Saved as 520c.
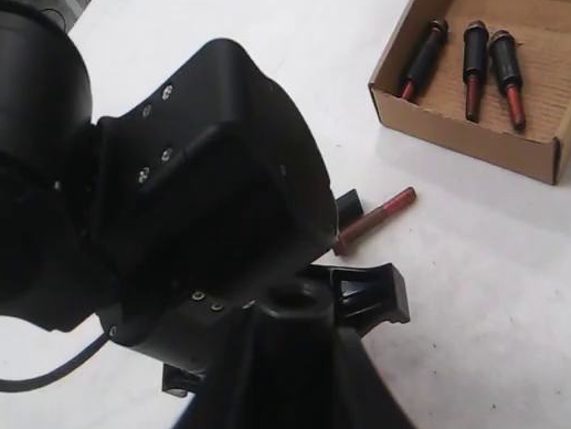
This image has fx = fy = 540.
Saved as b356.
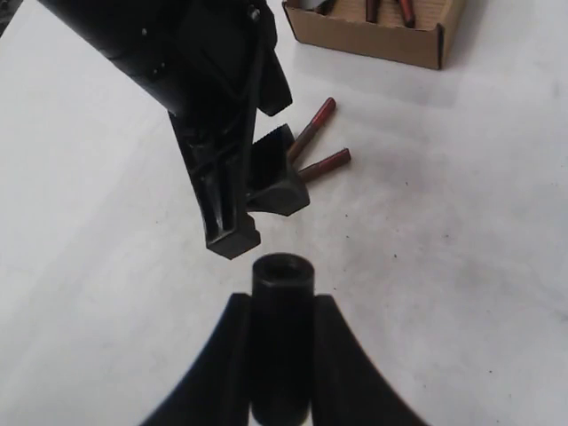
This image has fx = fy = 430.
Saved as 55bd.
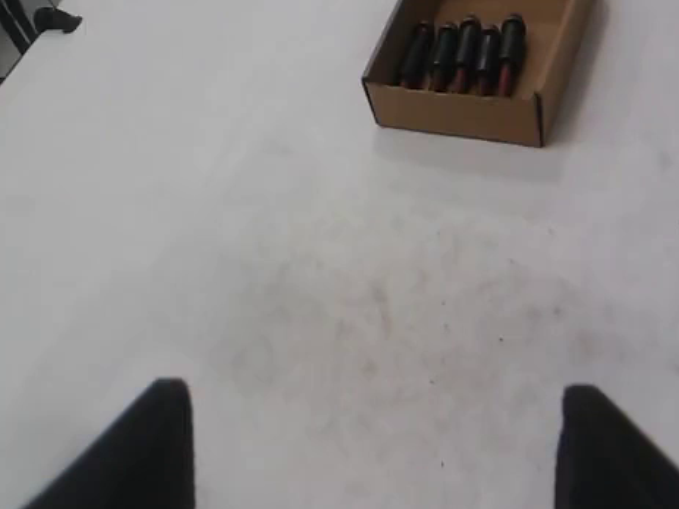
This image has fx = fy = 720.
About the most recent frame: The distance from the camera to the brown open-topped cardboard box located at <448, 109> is 46cm.
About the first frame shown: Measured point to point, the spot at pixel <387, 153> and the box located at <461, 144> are 6cm apart.
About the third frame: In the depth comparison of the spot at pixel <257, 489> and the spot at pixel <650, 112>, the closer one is the spot at pixel <257, 489>.
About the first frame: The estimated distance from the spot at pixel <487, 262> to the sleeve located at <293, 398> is 26cm.
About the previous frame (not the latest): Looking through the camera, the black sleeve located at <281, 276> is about 10cm away.
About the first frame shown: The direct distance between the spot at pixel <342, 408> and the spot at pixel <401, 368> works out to 24cm.
